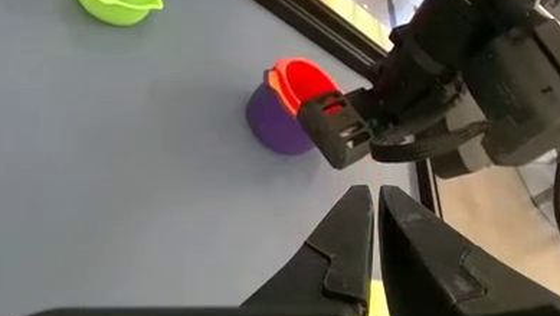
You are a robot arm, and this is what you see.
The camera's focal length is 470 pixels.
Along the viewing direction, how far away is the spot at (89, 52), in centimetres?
38.0
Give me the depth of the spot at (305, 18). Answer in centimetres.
59.2
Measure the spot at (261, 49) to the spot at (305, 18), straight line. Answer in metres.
0.103
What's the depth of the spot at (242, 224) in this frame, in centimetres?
38.5
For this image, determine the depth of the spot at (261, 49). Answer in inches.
20.7
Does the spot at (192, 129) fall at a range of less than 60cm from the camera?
Yes.
